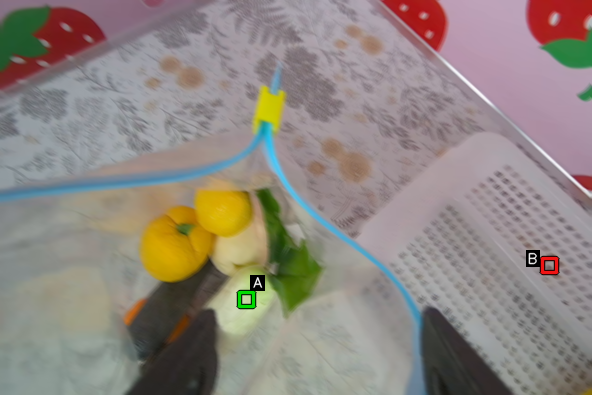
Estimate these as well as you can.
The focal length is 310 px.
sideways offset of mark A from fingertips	left: 0.066 m
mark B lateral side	right
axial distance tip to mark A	0.140 m
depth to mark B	0.375 m
